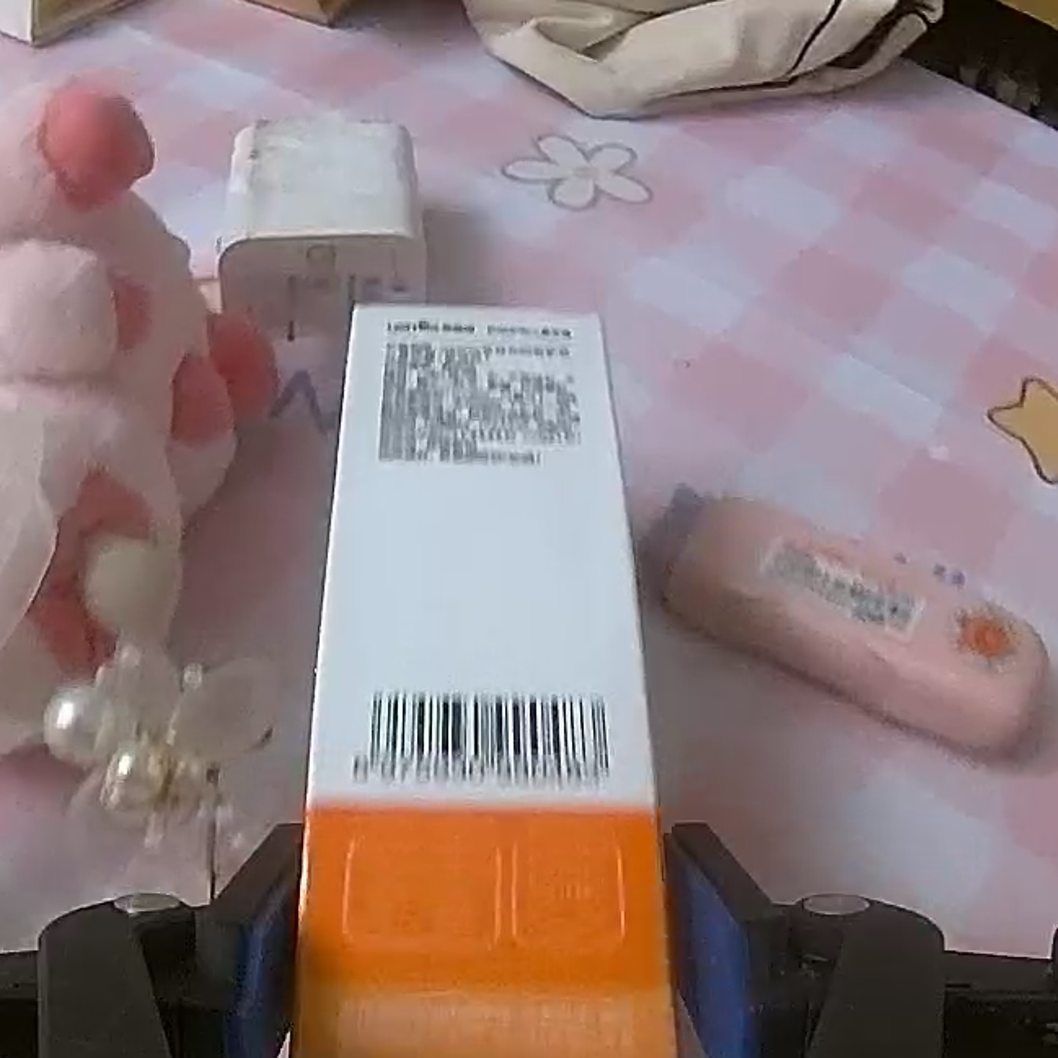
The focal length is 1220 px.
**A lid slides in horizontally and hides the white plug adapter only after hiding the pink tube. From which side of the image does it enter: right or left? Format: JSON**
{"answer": "right"}

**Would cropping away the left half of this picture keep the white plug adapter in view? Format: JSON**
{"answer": "no"}

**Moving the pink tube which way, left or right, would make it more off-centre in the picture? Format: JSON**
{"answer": "right"}

